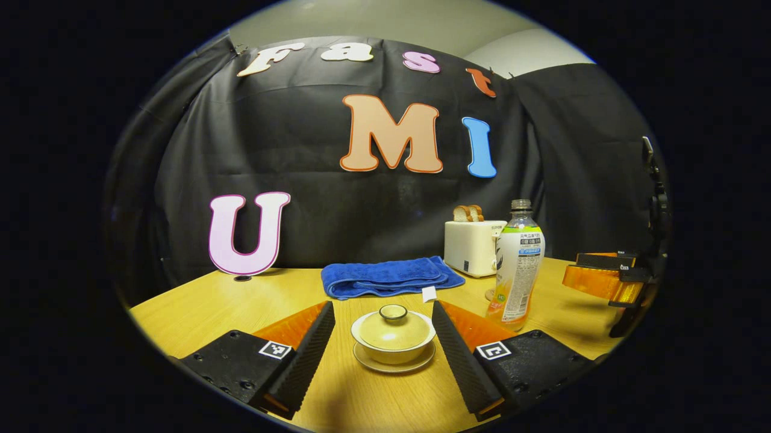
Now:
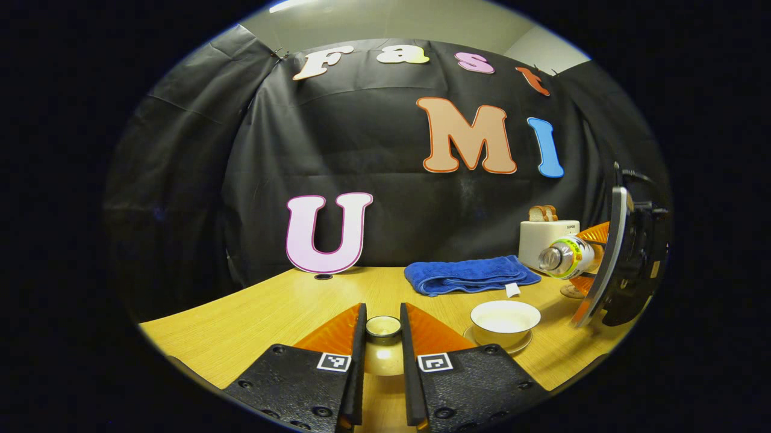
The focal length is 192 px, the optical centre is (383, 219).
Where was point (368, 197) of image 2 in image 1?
[286, 197]
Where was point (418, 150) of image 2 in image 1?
[338, 148]
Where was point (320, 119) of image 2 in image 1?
[249, 117]
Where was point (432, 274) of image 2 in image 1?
[342, 277]
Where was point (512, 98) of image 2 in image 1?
[450, 97]
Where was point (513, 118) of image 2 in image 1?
[446, 117]
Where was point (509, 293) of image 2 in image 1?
[426, 297]
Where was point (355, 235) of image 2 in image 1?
[272, 236]
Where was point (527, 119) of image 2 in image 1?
[463, 118]
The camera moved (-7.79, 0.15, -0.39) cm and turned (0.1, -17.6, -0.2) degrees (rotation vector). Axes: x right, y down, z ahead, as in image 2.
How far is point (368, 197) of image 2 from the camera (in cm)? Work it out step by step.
In image 1: (286, 197)
Lens distortion: too large to triangulate
Depth by eye: about 60.9 cm
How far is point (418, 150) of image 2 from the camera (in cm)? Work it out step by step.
In image 1: (338, 148)
Lens distortion: too large to triangulate
Depth by eye: about 57.0 cm
